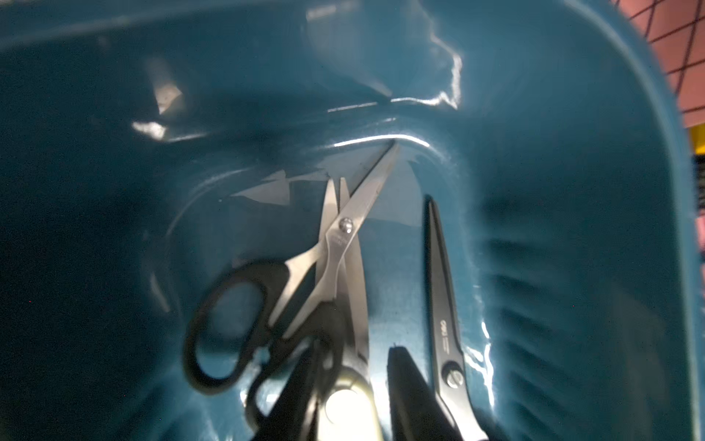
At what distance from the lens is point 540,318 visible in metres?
0.096

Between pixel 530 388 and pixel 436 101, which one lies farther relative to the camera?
pixel 530 388

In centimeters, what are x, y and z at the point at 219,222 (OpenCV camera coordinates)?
(-5.1, 0.1, 9.5)

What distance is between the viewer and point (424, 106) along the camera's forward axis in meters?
0.090

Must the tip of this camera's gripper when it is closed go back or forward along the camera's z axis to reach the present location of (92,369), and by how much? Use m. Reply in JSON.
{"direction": "back", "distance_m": 0.026}

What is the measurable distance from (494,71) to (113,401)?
14.3 centimetres

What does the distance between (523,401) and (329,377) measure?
3.61 inches

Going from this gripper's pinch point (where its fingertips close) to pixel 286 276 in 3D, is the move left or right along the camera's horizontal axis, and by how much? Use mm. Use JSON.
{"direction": "left", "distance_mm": 26}

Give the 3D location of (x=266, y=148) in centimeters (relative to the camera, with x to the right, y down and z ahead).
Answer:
(-3.2, -2.5, 9.4)

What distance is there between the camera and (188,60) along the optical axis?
0.198 feet

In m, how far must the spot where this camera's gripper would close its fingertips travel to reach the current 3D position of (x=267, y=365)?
0.035

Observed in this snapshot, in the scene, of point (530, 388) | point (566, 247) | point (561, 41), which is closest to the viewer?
point (561, 41)

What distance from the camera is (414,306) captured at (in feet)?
0.371

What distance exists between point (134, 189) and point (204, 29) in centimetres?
5.4

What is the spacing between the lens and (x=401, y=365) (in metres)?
0.081

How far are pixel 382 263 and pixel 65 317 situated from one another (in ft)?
0.325

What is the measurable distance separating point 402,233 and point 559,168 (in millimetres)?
57

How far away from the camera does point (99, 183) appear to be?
69 mm

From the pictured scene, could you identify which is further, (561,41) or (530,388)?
(530,388)

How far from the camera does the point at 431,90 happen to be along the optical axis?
83mm

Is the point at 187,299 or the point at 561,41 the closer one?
the point at 561,41

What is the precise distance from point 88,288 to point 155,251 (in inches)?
0.83

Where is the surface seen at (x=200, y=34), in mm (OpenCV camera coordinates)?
(-34, -39, 56)

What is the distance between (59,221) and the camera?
63 mm

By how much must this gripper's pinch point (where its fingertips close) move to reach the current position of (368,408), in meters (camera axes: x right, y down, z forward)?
(0.006, 0.019, 0.002)

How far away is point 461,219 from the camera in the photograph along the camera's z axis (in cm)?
11.3

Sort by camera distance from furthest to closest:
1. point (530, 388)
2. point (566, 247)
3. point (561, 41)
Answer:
point (530, 388), point (566, 247), point (561, 41)
